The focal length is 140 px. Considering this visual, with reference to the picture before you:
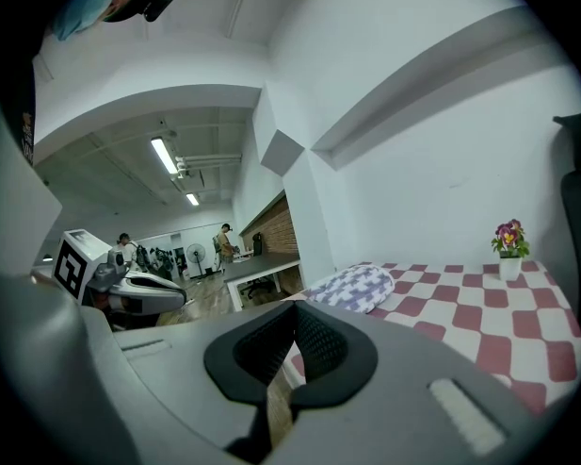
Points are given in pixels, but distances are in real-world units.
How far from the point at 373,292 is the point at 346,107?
744mm

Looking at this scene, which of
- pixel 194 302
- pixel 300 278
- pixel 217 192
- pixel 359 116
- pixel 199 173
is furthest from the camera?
pixel 217 192

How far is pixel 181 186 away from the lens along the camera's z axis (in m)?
3.213

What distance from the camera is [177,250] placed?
4840mm

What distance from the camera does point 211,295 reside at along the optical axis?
2953 mm

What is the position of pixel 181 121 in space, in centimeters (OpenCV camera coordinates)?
(-179.1, -179.2, 161.1)

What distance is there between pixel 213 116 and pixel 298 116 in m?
2.046

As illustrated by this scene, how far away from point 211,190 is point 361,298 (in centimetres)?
545.7

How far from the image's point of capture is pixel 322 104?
59.7cm

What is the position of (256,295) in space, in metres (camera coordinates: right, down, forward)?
(-0.643, 1.191, 2.521)

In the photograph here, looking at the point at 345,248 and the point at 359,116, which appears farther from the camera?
the point at 345,248

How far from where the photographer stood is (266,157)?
0.987 metres

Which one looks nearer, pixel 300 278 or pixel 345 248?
pixel 345 248

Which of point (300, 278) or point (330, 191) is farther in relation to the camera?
point (300, 278)

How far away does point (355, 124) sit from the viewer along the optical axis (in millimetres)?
583

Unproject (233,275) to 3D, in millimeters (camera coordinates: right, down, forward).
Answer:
(-530, 399, 1232)

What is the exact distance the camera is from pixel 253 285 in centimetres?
276.9

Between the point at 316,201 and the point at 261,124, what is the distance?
76.4cm

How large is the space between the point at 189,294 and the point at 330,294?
4.329 meters

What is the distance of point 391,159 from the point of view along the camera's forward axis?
525 mm

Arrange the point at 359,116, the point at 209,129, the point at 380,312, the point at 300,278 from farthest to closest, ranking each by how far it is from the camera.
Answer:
the point at 209,129
the point at 300,278
the point at 359,116
the point at 380,312

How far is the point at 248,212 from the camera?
302.8 cm

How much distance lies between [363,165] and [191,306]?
3609mm
